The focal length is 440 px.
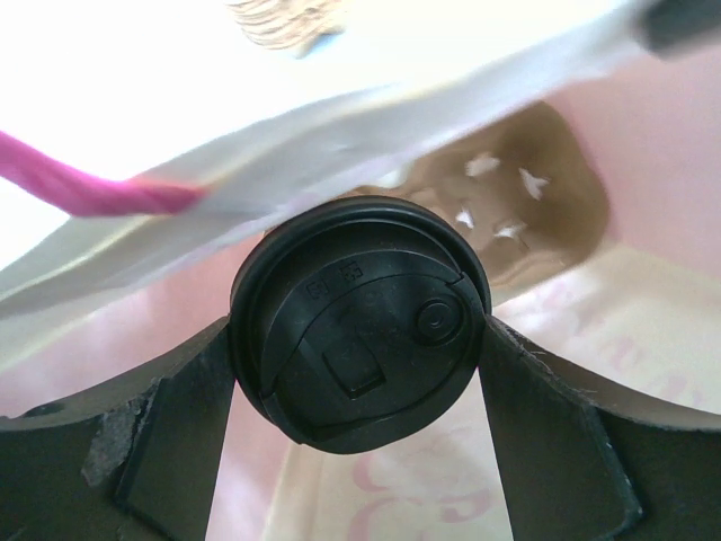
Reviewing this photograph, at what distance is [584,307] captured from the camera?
0.292 meters

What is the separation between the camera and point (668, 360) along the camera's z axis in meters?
0.276

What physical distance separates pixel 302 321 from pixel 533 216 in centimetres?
23.1

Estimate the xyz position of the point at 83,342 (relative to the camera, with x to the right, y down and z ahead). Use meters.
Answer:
(-0.246, 0.060, 0.382)

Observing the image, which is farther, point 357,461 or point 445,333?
point 357,461

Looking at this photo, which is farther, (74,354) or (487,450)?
(74,354)

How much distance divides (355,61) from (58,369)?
14.47 inches

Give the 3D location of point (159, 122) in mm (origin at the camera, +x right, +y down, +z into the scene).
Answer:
(-188, -139, 401)

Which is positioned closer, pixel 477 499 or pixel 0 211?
pixel 477 499

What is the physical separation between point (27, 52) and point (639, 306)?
1.981 ft

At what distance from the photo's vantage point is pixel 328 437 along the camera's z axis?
143 millimetres

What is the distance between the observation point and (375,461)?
309 millimetres

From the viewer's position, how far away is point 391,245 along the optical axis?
130 mm

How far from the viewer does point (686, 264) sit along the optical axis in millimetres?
281

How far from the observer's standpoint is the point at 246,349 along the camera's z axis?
0.447 feet

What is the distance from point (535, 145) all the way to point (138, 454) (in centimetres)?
31.0

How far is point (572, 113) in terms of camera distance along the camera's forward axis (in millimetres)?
314
